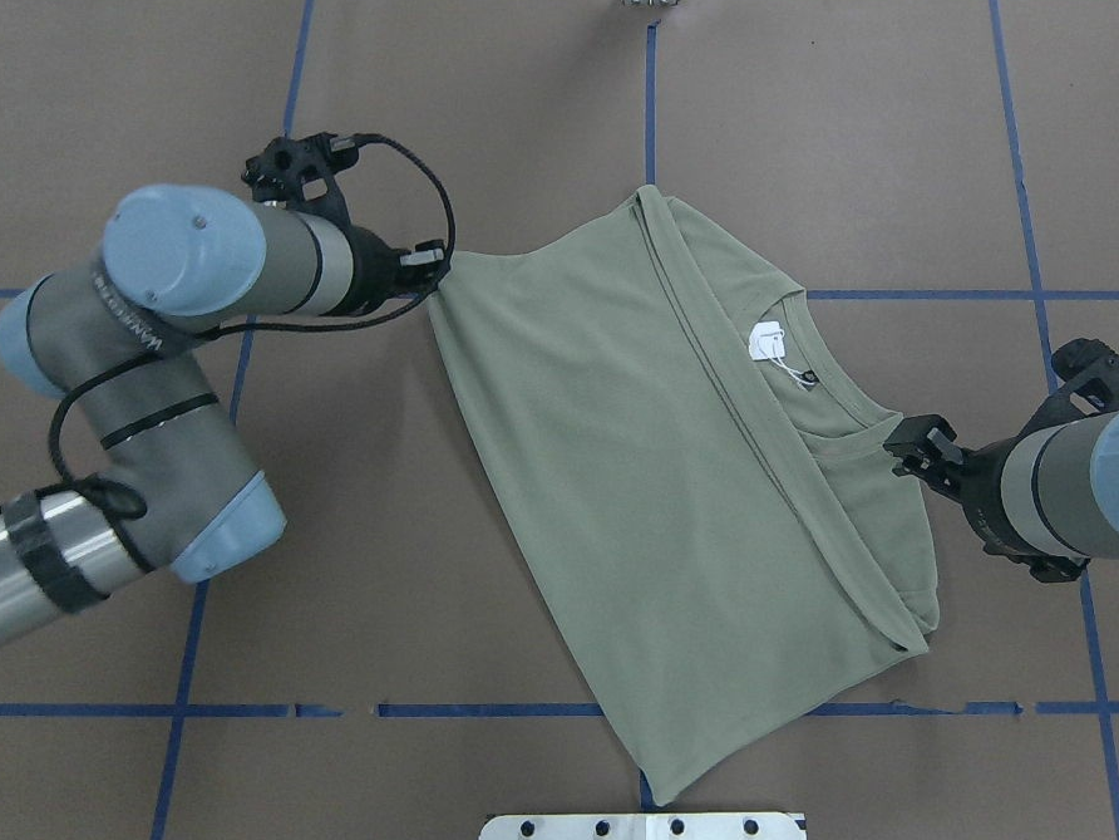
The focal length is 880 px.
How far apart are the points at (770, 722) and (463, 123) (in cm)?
70.0
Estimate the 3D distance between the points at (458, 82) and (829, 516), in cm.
62.9
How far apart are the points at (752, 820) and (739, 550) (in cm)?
22.2
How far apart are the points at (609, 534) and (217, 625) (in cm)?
35.6
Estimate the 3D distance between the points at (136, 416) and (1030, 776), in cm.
73.4
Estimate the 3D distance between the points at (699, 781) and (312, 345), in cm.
54.9
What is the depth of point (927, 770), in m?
0.741
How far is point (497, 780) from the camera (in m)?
0.735
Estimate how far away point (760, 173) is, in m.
0.951
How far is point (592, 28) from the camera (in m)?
1.023
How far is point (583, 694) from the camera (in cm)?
76.2
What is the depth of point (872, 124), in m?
0.977
